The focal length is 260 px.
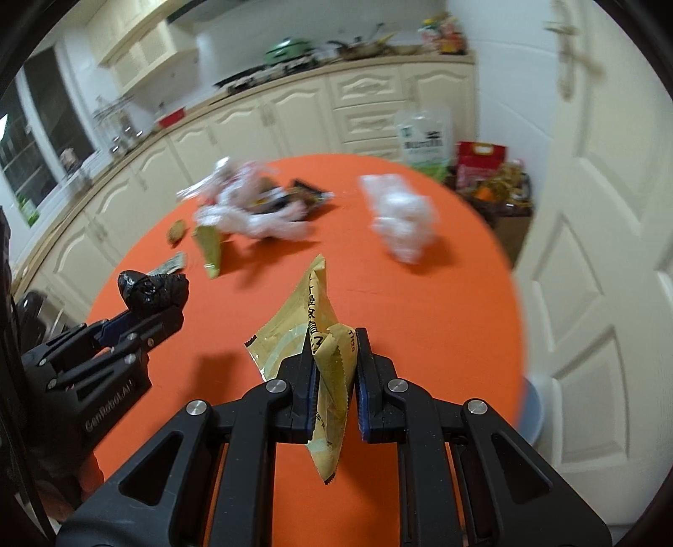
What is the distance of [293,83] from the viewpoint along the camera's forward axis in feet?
3.831

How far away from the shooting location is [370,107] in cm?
123.1

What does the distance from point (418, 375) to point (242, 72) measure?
1.891 meters

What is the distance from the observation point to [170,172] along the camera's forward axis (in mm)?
1504

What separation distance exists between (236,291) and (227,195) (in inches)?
3.82

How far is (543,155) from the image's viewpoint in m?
0.594

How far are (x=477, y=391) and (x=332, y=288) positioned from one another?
0.436 feet

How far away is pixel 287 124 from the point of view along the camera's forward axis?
53.78 inches

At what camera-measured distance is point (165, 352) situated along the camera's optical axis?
0.658ft

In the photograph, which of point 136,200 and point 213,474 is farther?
point 136,200

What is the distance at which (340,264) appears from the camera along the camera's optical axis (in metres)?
0.223

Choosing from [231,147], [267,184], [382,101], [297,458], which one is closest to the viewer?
[297,458]

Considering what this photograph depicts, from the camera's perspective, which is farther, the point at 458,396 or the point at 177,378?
the point at 177,378

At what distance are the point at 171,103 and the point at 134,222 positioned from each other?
4.119 ft

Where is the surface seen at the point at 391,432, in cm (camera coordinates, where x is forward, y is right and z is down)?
(6.3, 1.6, 4.6)

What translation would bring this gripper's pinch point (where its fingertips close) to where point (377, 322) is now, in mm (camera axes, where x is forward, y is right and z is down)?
(50, 29, -2)

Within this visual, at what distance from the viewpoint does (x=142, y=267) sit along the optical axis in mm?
308

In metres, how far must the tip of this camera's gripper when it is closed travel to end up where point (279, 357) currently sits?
0.032

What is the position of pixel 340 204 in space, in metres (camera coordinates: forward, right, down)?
(0.281, 0.006, -0.075)

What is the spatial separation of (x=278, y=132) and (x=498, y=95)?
4.098ft

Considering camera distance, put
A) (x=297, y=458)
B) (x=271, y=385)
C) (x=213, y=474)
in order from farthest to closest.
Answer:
(x=297, y=458) → (x=271, y=385) → (x=213, y=474)

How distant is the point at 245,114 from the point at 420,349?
1.663m

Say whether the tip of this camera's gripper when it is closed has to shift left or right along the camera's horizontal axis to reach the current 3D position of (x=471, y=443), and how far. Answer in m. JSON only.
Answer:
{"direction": "right", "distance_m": 0.036}

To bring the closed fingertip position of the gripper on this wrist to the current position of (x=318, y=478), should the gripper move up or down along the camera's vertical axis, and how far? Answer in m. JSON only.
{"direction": "down", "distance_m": 0.084}

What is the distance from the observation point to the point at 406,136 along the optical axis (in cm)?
124.2

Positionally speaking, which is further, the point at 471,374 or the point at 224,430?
the point at 471,374

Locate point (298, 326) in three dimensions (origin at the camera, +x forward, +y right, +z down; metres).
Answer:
(0.137, -0.020, 0.029)
